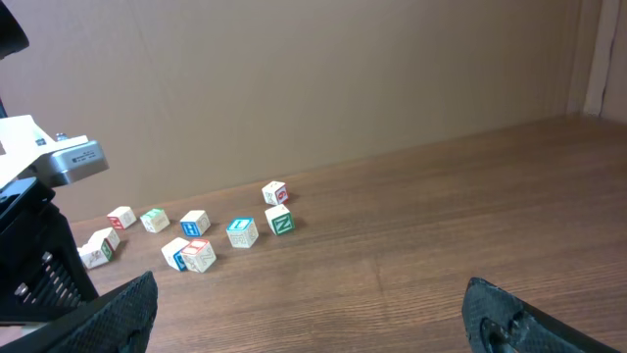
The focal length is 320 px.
[request] Who's closer to the camera, the spot at (217, 282) or the spot at (511, 335)?
[reply] Closer: the spot at (511, 335)
[request] Not the pixel distance, the real one: how far is the spot at (96, 50) from the spot at (590, 308)?
[reply] That's roughly 73.9 centimetres.
[request] whether the spot at (494, 277) is farther from the viewer than the spot at (486, 117)
Return a boolean.
[reply] False
[request] depth from camera for the spot at (401, 231)
[reply] I'd estimate 40.5 centimetres.
[request] Estimate the camera's range to the spot at (590, 308).
[reply] That's 26.4 centimetres.
